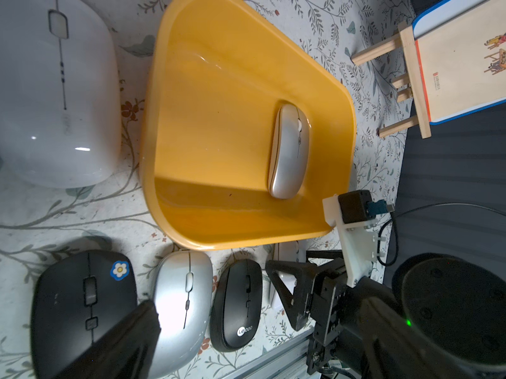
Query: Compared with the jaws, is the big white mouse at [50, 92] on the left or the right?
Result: left
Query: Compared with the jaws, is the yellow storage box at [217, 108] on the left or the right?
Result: left
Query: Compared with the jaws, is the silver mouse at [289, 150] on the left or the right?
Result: right
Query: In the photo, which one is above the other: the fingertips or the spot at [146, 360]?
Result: the fingertips
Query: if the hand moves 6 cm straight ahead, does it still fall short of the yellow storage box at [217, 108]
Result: yes
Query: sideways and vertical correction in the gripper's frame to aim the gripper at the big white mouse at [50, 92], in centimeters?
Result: left 11.0 cm; up 8.0 cm
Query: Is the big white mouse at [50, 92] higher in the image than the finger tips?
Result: yes
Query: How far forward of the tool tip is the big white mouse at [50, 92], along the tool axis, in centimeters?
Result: 6.0 cm
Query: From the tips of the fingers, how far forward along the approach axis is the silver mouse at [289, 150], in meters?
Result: 0.179 m
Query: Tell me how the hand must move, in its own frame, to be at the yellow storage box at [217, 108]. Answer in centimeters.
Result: left 3.8 cm; up 6.0 cm; forward 15.5 cm
